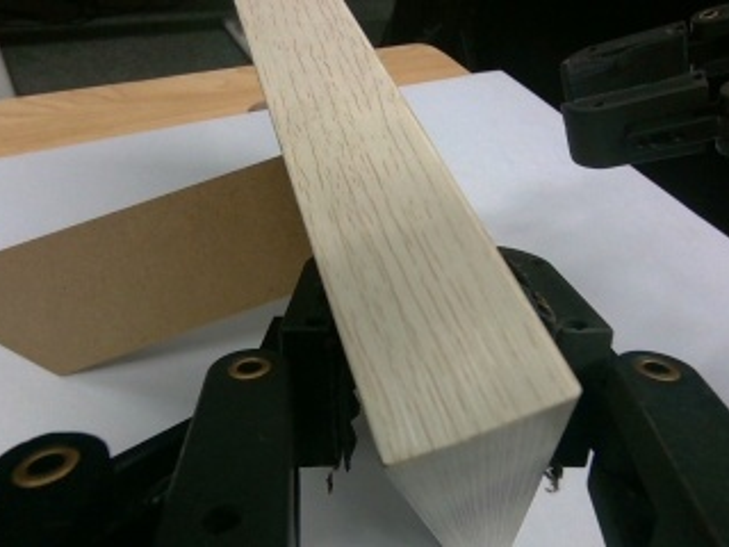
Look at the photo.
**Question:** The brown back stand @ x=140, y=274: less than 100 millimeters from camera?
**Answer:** No

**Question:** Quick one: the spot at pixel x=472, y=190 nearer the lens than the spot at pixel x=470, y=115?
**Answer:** Yes

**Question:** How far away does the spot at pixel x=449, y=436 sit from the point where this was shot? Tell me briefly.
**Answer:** Approximately 56 millimeters.

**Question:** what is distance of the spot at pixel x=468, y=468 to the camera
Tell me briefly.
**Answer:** About 64 millimeters from the camera.

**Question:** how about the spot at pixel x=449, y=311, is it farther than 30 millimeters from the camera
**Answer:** Yes

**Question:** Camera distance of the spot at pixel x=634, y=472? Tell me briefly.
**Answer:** The camera is 63 millimeters from the spot at pixel x=634, y=472.

